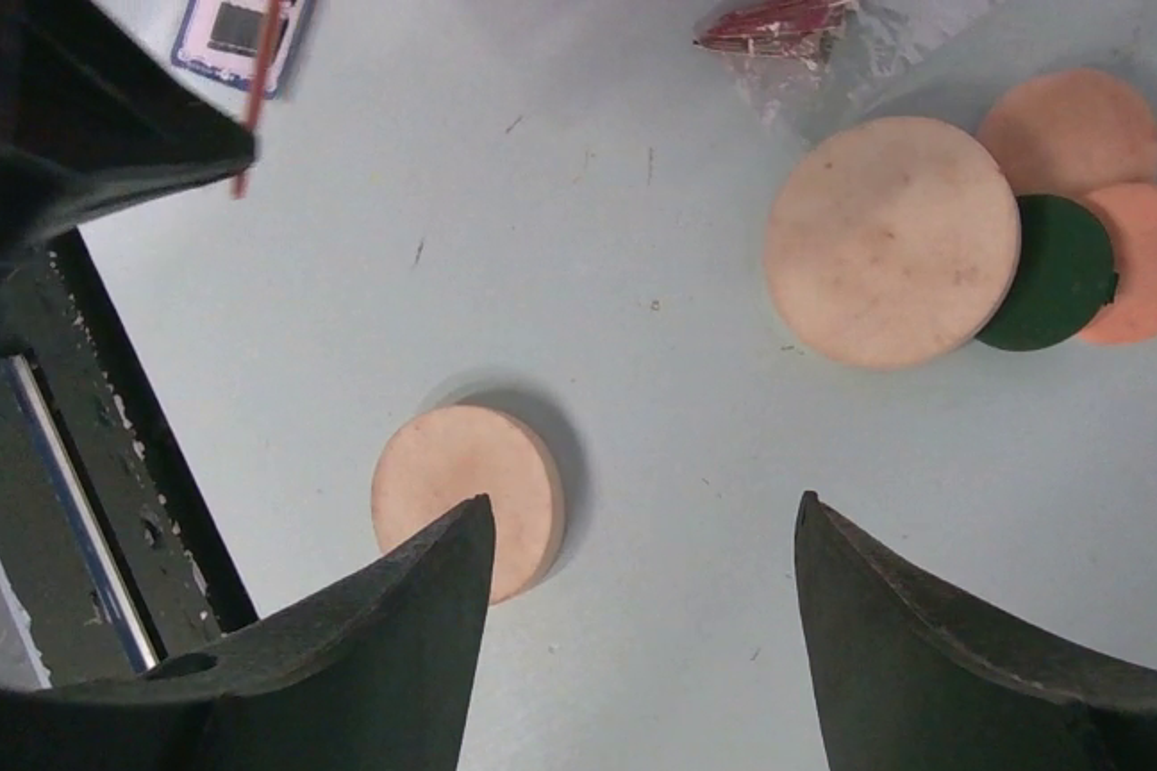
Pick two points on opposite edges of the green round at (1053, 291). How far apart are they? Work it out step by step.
Actual size ≈ 4.8 cm
Edge pixels: (1036, 348), (1080, 203)
Apparent size = √((1080 − 1036)² + (348 − 203)²) = 152 px
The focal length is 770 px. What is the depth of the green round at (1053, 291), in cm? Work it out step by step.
Depth = focal length × actual size / apparent size = 770 × 4.8 / 152 = 24.3 cm
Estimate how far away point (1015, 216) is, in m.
0.25
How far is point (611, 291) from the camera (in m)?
0.32
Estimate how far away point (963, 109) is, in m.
0.28
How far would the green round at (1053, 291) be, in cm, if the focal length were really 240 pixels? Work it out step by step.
Depth = focal length × actual size / apparent size = 240 × 4.8 / 152 = 7.6 cm
